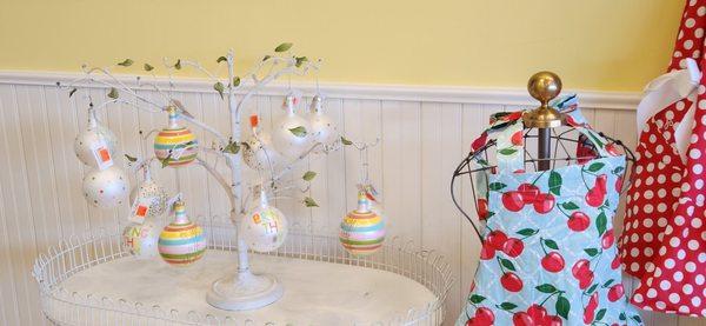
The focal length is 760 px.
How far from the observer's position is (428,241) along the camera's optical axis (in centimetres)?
164

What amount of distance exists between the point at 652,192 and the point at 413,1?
0.58 m

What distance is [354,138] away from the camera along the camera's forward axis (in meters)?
1.64

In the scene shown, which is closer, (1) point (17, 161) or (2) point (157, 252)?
(2) point (157, 252)

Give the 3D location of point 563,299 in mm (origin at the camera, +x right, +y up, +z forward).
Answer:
(319, -207, 1155)

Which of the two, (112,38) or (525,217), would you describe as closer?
(525,217)

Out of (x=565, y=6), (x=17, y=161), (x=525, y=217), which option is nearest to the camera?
(x=525, y=217)

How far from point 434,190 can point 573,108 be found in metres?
0.45

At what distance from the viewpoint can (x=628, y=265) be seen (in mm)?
1341

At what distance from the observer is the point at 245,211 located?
1.44m

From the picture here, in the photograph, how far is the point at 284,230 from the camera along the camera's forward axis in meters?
1.35

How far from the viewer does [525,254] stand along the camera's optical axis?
1.16 metres

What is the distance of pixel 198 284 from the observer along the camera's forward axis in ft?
5.09

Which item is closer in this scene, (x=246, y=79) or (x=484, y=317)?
(x=484, y=317)

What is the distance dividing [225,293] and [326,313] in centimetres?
20

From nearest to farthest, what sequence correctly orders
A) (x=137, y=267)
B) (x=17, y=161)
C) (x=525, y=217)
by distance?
(x=525, y=217) → (x=137, y=267) → (x=17, y=161)

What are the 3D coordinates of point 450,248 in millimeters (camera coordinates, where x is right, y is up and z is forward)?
(207, -183, 1619)

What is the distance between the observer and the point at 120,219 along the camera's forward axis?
6.36ft

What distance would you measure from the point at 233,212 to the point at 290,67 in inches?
11.6

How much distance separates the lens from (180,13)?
5.63 ft

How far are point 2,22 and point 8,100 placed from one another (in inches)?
7.8

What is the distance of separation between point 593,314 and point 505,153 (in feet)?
0.95

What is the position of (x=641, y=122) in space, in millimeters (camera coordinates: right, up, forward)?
(494, 68, 1301)
